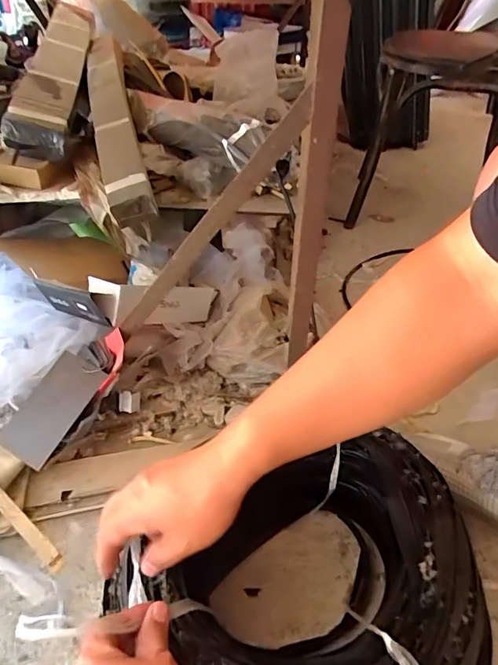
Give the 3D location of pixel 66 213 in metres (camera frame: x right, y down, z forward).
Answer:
(-0.437, -0.285, 1.089)

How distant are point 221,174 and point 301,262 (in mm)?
416

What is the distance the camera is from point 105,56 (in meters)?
1.499

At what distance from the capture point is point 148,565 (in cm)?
41.4

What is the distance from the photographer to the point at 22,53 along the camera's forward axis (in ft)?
4.868

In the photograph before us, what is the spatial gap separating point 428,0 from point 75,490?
6.610 ft

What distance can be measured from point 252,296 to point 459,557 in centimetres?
52.7

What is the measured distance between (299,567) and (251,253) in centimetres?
62.7

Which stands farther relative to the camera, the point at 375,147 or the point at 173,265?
the point at 375,147

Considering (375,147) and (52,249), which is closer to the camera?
(52,249)

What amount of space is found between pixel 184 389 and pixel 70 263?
0.410 meters

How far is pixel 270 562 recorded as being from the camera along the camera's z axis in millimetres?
616

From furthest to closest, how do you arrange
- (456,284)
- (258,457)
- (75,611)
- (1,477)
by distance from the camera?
(1,477)
(75,611)
(258,457)
(456,284)

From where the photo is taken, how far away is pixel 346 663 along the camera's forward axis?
41.8cm

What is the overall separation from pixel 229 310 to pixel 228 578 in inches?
19.06

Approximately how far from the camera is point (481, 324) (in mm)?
327

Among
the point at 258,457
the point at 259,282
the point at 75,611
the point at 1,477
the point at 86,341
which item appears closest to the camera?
the point at 258,457

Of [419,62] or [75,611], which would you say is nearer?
[75,611]

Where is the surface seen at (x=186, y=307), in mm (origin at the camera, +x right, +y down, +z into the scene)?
(-122, -49, 892)

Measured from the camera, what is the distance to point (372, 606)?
571 mm

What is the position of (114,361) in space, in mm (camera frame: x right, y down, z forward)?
(-215, 47, 726)

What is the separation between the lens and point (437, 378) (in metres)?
0.353

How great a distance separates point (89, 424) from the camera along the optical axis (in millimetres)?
757
